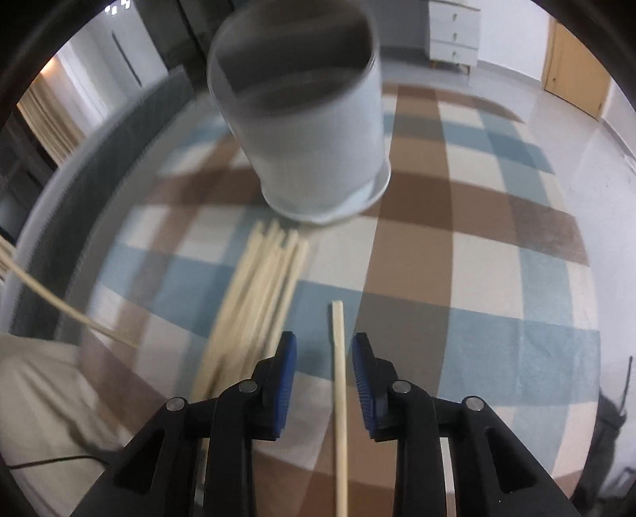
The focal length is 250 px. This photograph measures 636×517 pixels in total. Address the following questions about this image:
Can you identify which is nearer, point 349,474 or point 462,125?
point 349,474

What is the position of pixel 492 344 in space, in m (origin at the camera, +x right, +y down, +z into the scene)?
(0.111, 0.045, 0.130)

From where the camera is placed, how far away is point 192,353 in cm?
16.4

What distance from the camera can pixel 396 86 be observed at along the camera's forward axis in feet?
0.97

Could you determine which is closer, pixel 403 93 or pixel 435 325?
pixel 435 325

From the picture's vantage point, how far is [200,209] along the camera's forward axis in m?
0.23

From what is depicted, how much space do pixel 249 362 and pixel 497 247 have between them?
20.4cm

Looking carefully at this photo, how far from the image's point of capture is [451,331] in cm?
14.0

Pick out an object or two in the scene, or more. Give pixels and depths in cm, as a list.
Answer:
- holder (310,119): 10.0 cm
- single chopstick (339,378): 14.1 cm

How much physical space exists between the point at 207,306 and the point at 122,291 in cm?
14.1

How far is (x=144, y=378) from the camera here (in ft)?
0.53

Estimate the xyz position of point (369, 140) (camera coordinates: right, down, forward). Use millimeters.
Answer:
(27, -82, 130)

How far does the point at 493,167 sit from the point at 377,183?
14.3 centimetres

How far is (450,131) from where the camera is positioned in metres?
0.23

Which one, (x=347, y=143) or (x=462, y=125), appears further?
(x=462, y=125)

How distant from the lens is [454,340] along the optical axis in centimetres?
13.7

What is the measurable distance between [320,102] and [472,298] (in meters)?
0.15

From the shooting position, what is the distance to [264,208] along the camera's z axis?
213 millimetres
